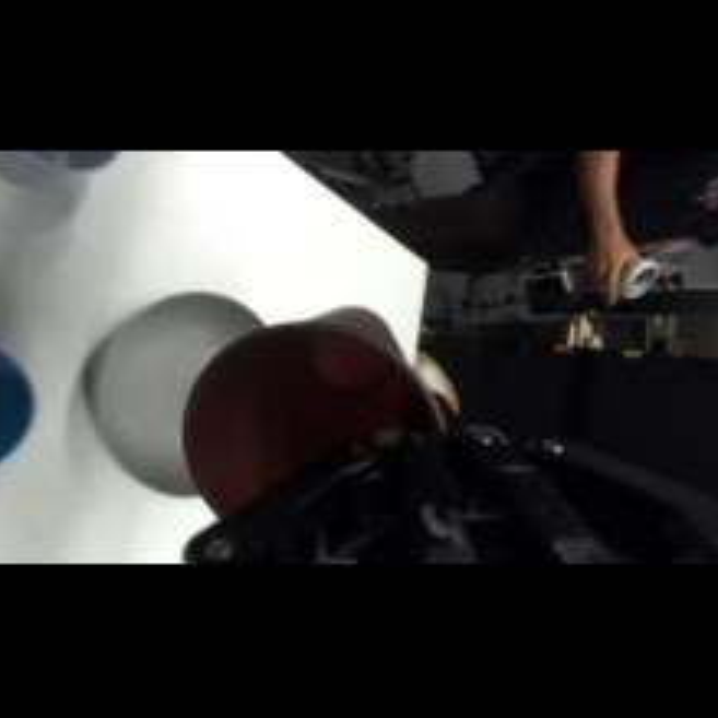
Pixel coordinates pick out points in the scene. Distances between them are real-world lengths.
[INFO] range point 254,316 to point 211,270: 75 mm
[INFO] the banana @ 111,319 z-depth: Can't see any banana
